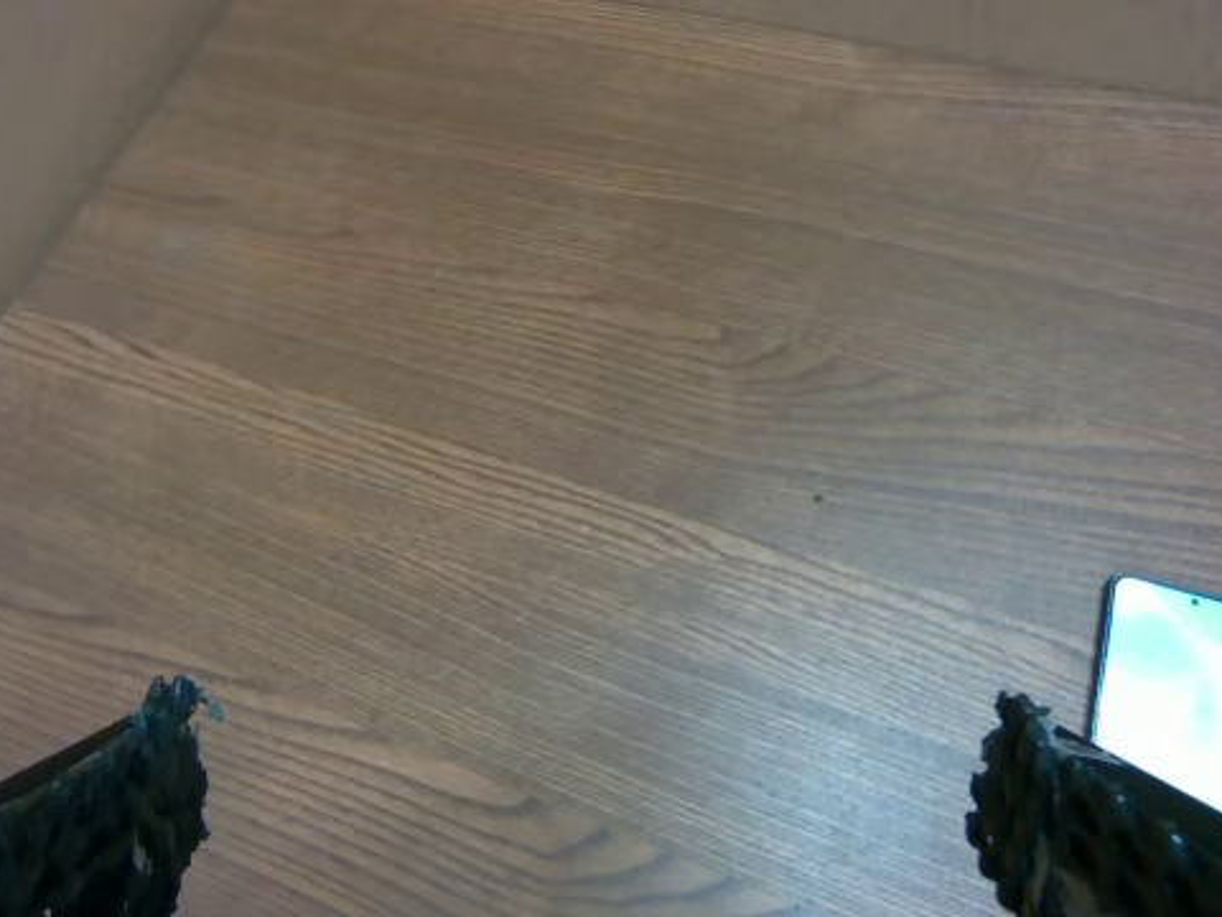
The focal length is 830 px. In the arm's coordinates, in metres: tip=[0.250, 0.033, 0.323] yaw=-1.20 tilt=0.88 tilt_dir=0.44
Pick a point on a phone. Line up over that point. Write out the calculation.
Phone: at (1185, 701)
Spot straight below the gripper: (645, 813)
Error right in the picture ≈ 0.257 m
Error up in the picture ≈ 0.051 m
Picture right, in the arm's axes = (cos(yaw), sin(yaw)) = (cos(-1.20), sin(-1.20)) = (0.362, -0.932)
Picture up, in the arm's axes = (-sin(yaw), cos(yaw)) = (0.932, 0.362)
Move = error right × picture right + error up × picture up = 0.257 × (0.362, -0.932) + 0.051 × (0.932, 0.362) = (0.141, -0.221) m
Goal = tip + move = (0.250, 0.033) + (0.141, -0.221) = (0.391, -0.188) m
Distance to move = √(0.141² + (-0.221)²) = 0.262 m
Lined up before moving (within 0.02 m)? 0.262 ≥ 0.02, so no
